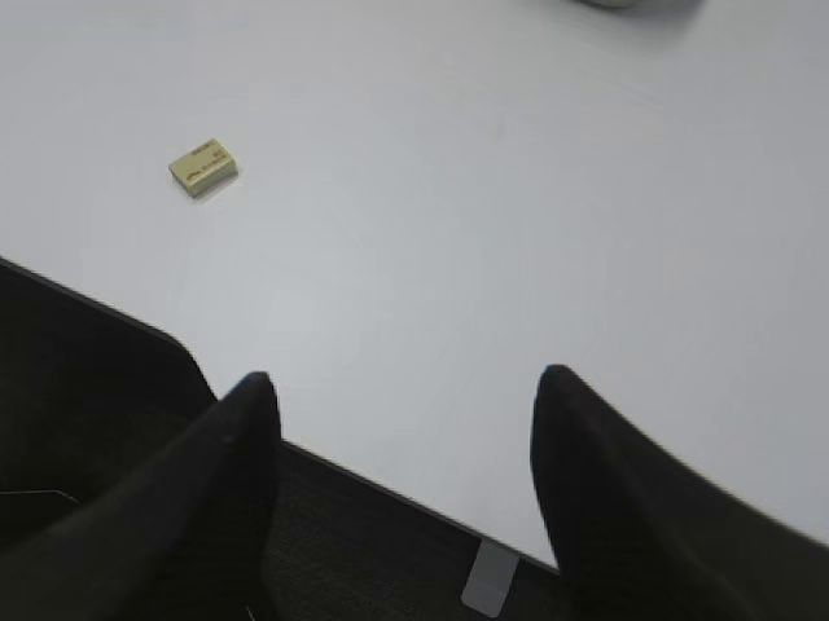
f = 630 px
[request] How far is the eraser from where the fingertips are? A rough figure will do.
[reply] About 290 millimetres from the eraser.
